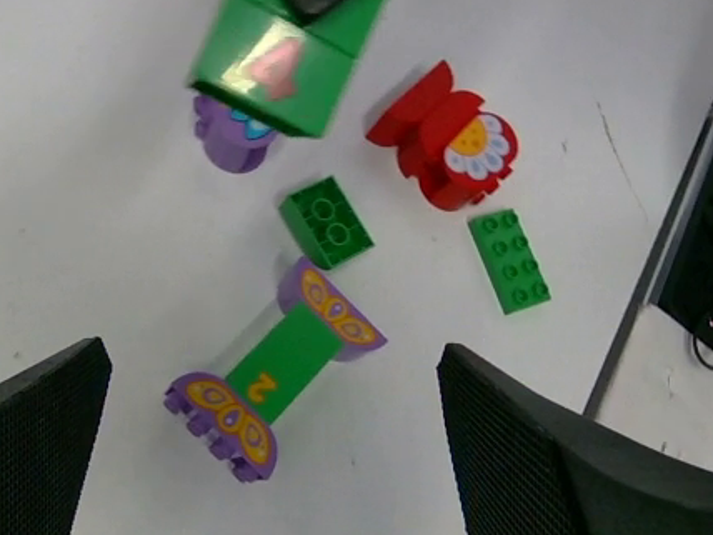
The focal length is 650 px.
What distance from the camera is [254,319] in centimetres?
35.1

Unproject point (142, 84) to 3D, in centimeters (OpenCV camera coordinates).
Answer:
(-12.4, -10.6, 37.0)

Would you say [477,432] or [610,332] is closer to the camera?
[477,432]

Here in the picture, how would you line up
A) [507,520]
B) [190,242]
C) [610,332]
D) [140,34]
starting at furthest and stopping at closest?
[610,332] → [140,34] → [190,242] → [507,520]

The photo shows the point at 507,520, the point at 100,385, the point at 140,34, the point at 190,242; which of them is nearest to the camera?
the point at 507,520

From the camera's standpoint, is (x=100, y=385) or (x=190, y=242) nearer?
(x=100, y=385)

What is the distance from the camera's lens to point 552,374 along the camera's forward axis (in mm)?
413

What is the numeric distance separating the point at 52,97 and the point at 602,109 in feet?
1.266

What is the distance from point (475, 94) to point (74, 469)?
399 mm

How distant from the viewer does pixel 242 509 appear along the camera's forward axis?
0.317 metres

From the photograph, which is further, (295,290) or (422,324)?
(422,324)

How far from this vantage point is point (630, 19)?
1.815 ft

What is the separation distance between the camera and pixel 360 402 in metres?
0.359

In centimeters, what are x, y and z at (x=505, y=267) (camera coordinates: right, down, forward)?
(9.1, 0.0, 41.3)

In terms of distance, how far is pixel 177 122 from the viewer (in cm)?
37.0

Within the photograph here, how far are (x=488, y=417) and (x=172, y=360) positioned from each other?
24.3cm

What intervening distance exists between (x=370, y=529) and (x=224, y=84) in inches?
10.63

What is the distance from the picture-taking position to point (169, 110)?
37.1 centimetres

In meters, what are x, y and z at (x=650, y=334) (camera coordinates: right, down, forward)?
(0.193, 0.044, 0.446)

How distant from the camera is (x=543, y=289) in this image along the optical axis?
1.373 ft

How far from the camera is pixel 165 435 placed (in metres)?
0.314

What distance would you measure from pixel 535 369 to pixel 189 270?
0.715ft

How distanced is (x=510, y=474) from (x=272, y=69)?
0.304 feet
